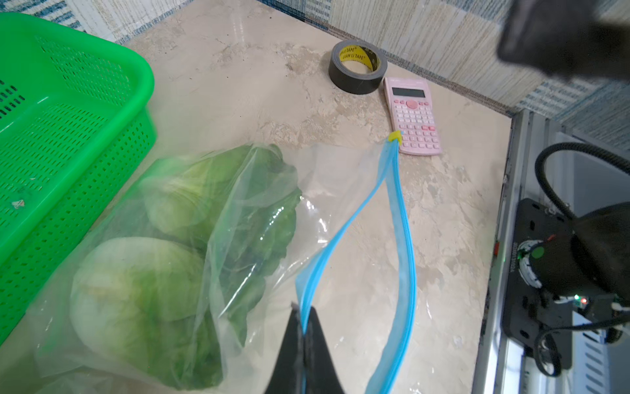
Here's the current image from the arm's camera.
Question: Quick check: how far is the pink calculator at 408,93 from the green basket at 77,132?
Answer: approx 53.5 cm

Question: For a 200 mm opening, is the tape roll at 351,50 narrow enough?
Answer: yes

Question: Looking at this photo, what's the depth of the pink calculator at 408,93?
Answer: It's 41.0 cm away.

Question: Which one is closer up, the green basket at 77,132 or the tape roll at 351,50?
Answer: The green basket, by the look of it.

